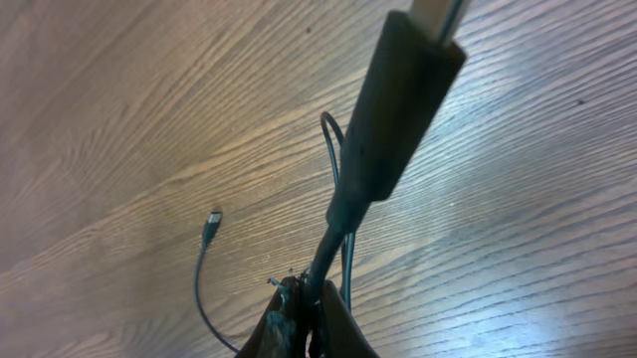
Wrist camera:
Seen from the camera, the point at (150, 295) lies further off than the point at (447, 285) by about 6.5 in.
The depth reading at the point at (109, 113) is 17.7 in.
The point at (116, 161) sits 17.7 in from the camera.
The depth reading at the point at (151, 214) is 16.8 in.
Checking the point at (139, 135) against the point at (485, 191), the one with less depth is the point at (485, 191).
